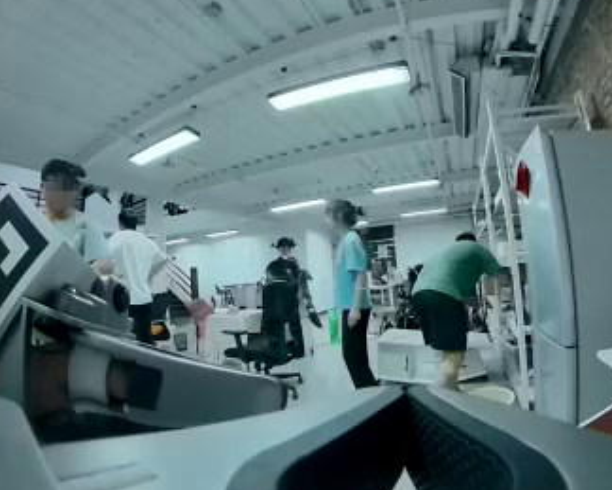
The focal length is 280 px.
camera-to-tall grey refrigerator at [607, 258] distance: 62 cm.
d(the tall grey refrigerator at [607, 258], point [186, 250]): 579 cm.
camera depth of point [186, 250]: 544 cm.
